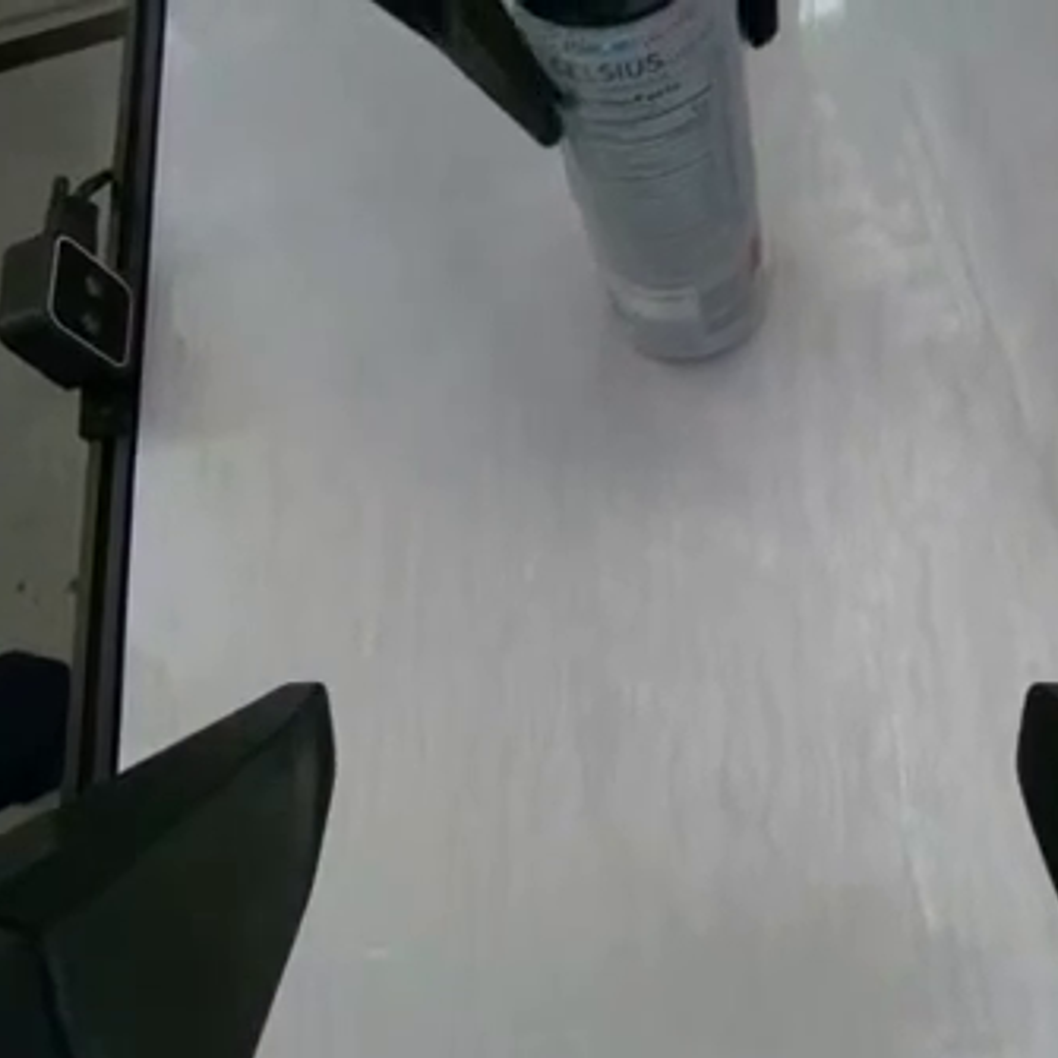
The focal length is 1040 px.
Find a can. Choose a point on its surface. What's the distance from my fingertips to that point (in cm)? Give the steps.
Where the fingertips would meet: pixel (688, 745), depth ≈ 10.9 cm
Can: pixel (655, 175), depth ≈ 29.0 cm
Ahead = object depth - fingertip depth = 29.0 - 10.9 = 18.1 cm
Right of the fingertips ≈ 0.8 cm
Down from the fingertips ≈ -12.9 cm
Straight-line distance = sqrt(ahead^2 + right^2 + down^2) = sqrt(18.1^2 + 0.8^2 + (-12.9)^2) = 22.2 cm
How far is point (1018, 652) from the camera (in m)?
0.325
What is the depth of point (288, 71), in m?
0.488
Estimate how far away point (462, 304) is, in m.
0.418
